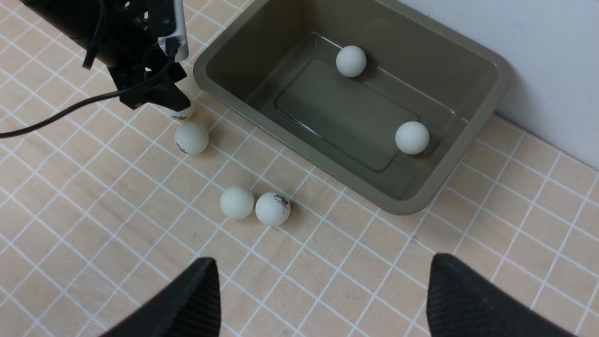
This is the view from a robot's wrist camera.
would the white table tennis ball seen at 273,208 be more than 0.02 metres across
yes
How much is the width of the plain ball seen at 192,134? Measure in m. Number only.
0.040
